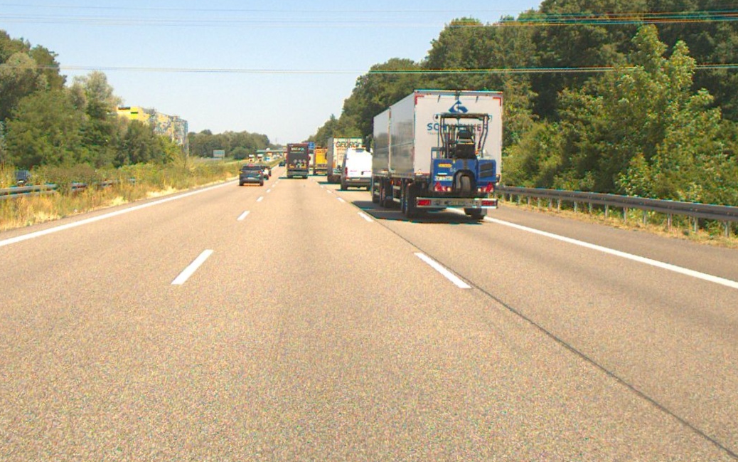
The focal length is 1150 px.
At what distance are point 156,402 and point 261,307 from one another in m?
5.07

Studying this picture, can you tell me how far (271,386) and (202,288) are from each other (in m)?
6.23

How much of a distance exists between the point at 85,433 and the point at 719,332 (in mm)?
6612

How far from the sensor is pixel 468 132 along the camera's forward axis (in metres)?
30.8

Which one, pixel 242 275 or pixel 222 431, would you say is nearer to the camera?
pixel 222 431

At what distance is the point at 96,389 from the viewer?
7.80 meters

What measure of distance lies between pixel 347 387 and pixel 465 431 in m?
1.49

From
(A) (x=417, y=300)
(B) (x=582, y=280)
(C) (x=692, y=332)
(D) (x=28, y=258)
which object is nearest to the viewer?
(C) (x=692, y=332)

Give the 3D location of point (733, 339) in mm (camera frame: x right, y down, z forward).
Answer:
(3303, 931, 10643)

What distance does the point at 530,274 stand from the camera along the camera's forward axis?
16.7 meters

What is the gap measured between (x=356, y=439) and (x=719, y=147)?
110 feet

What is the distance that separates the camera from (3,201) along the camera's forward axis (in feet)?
99.2

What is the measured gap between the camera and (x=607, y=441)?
22.0 feet

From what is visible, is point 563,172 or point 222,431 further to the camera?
point 563,172

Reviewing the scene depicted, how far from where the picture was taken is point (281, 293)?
544 inches

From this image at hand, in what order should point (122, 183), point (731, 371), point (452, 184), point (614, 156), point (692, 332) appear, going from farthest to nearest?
point (122, 183) → point (614, 156) → point (452, 184) → point (692, 332) → point (731, 371)

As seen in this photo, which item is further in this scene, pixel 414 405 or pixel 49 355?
pixel 49 355

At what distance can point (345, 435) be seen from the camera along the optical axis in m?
6.71

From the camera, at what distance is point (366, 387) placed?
317 inches

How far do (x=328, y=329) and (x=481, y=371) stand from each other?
2.30 metres

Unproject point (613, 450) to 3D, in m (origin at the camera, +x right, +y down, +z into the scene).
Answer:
(1.33, 1.14, 6.42)

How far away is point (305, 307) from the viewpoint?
12.5 metres

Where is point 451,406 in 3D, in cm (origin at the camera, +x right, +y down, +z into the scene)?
(52, 107, 747)
